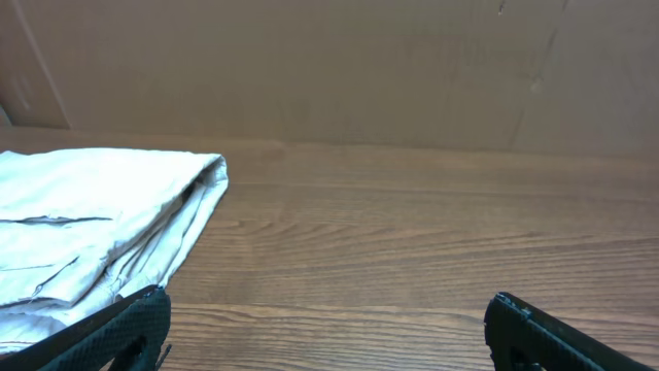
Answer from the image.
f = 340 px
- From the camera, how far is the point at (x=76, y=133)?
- 588 millimeters.
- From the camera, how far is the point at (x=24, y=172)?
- 408 millimeters.
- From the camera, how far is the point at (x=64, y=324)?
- 243 millimeters.
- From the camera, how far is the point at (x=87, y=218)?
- 342 millimeters.
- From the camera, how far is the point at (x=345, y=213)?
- 428 millimeters.
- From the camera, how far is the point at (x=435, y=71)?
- 550 millimeters.
